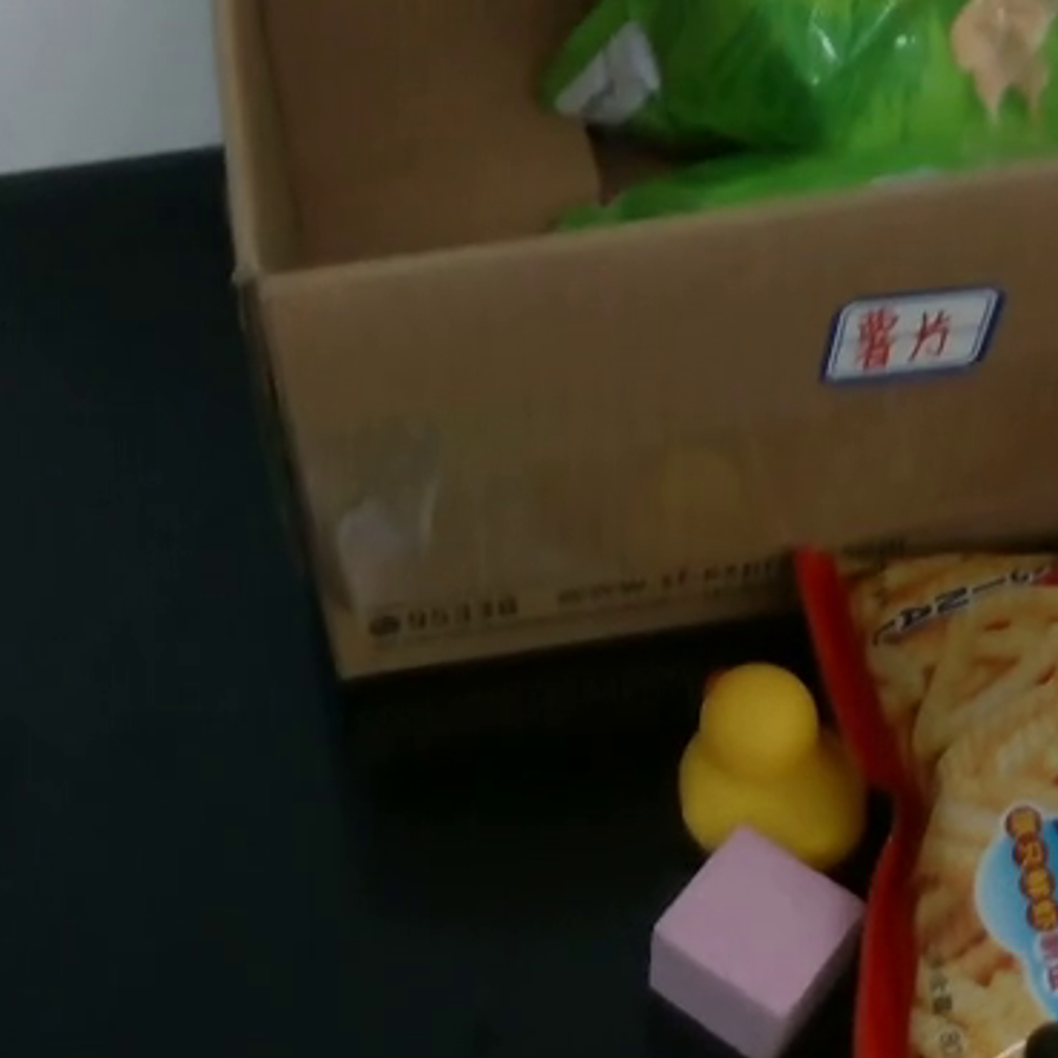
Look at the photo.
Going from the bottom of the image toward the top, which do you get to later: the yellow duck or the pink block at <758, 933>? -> the yellow duck
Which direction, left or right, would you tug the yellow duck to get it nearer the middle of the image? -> left
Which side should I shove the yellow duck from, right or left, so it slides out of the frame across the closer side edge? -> left
